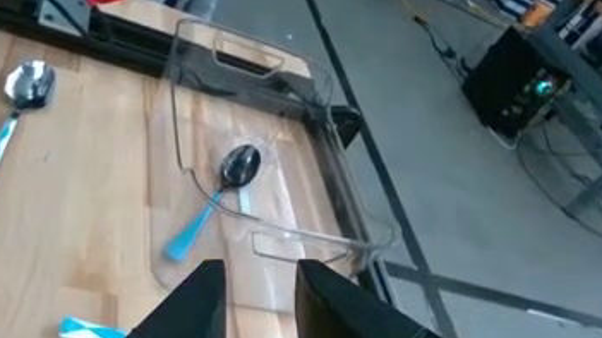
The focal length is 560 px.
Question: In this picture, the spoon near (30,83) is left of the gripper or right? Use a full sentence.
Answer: With respect to the fingers, the spoon near (30,83) is located on the left.

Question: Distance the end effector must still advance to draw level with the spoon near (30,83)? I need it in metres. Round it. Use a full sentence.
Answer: For the fingertips to be even with the spoon near (30,83), the arm must advance 0.40 m.

